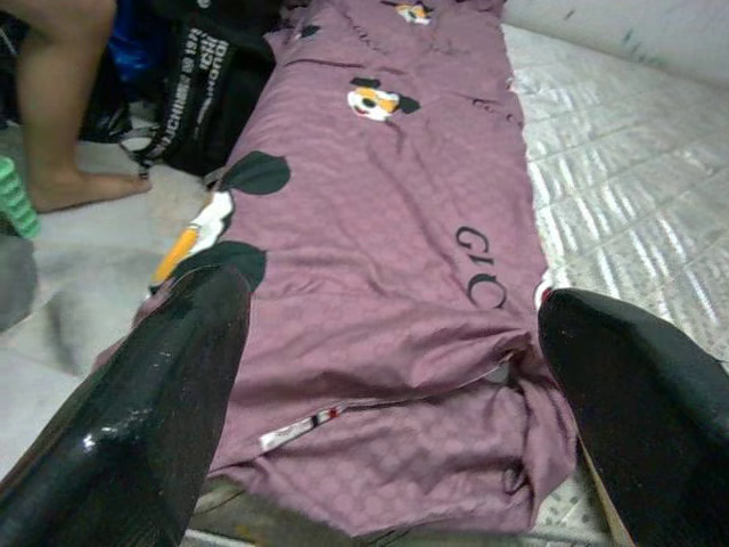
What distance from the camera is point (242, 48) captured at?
1.01 meters

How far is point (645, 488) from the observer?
2.67 inches

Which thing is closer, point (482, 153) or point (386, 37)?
point (482, 153)

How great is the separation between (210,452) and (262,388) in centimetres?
28.3

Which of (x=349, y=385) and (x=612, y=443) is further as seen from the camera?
(x=349, y=385)

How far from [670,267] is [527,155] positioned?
0.29 m

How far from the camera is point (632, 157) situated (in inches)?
35.80

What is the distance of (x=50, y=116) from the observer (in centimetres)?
83.9

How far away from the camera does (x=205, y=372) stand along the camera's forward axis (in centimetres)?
7.4

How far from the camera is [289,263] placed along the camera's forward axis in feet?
1.55

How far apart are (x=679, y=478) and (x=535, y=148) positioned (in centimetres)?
85.9

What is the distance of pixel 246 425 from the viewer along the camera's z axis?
1.139 feet

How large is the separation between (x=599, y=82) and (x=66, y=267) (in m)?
1.31

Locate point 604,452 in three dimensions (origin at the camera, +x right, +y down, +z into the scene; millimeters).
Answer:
(40, 31, 78)

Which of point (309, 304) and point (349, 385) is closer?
point (349, 385)

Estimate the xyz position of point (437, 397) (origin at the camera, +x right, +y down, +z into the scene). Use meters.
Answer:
(0.062, 0.112, 0.413)

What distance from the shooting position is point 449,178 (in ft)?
2.15

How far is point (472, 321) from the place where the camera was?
1.309ft

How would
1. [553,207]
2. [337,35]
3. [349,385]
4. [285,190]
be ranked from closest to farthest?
1. [349,385]
2. [285,190]
3. [553,207]
4. [337,35]

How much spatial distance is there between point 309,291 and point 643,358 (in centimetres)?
39.6

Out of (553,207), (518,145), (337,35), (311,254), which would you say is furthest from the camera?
(337,35)

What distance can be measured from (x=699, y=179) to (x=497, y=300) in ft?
2.28

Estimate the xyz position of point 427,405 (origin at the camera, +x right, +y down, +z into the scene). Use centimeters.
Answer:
(5.1, 11.4, 39.6)
